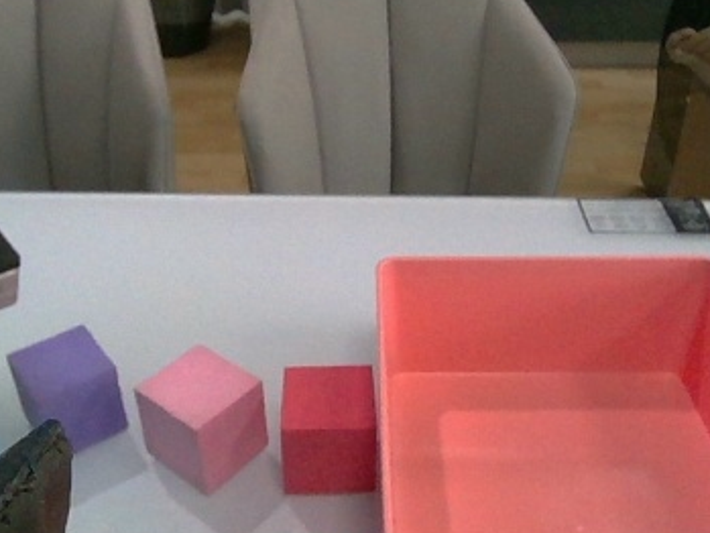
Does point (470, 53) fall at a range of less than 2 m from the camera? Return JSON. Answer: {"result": true}
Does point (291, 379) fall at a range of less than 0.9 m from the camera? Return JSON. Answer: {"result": true}
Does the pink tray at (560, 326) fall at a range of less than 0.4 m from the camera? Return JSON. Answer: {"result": false}
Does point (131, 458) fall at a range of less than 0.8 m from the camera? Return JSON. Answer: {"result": true}
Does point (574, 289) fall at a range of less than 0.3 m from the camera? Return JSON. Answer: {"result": false}
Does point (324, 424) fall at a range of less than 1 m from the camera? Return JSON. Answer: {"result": true}
